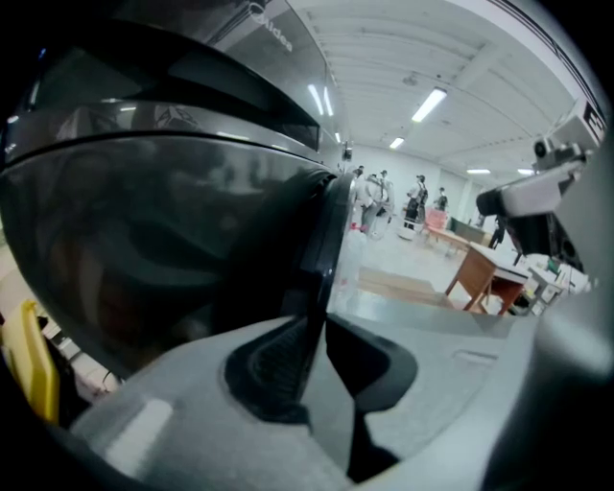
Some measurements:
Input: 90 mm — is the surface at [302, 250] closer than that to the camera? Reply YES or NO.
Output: NO
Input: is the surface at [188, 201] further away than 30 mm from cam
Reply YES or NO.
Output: YES
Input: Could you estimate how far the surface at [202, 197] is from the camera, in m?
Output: 0.067 m
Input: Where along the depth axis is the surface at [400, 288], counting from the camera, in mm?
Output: 1216 mm
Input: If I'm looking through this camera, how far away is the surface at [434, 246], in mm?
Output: 2601 mm
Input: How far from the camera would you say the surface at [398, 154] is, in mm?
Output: 3871 mm
